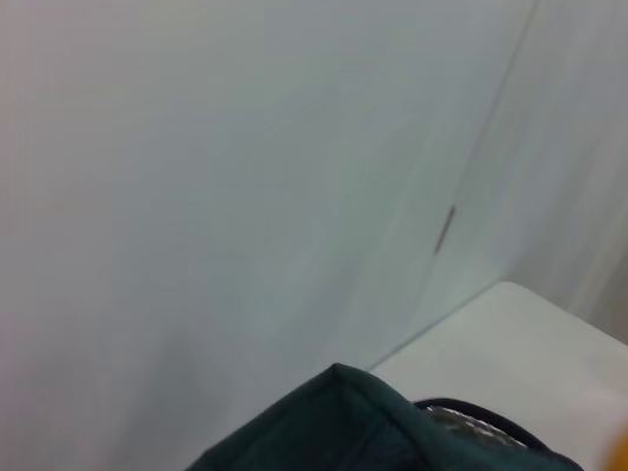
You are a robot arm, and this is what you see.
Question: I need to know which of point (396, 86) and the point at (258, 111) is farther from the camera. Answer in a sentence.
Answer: Of point (396, 86) and the point at (258, 111), the one with the larger depth is point (396, 86).

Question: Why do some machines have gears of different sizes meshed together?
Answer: Gears of different sizes trade speed for turning force, or the other way around.

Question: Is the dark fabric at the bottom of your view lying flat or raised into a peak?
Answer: Raised into a peak

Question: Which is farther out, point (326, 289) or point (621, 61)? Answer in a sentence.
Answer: Given point (326, 289) and point (621, 61), the farther one from the lens is point (621, 61).

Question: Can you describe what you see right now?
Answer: A dark green-blue cloth pokes up at the bottom beside a curved black rim, with a pale surface and plain whitish walls or panels behind, and an orange blur at the lower right edge.

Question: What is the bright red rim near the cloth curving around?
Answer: The rim near the cloth is black, not red, and what it curves around is mostly hidden.

